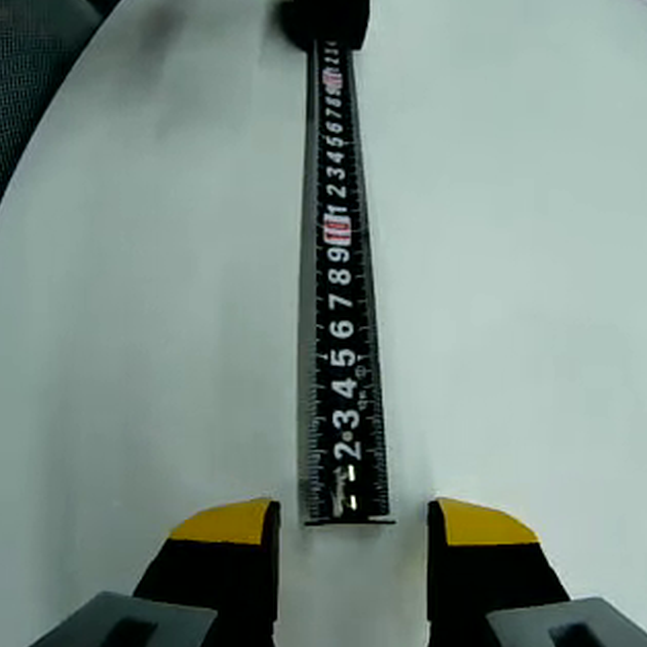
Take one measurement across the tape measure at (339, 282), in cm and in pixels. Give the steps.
Actual size ≈ 2.3 cm
Edges: (304, 282), (369, 282)
Size in the image = 369 − 304 = 65 px
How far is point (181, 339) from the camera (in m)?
0.153
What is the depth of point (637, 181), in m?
0.192
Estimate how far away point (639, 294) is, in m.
0.163
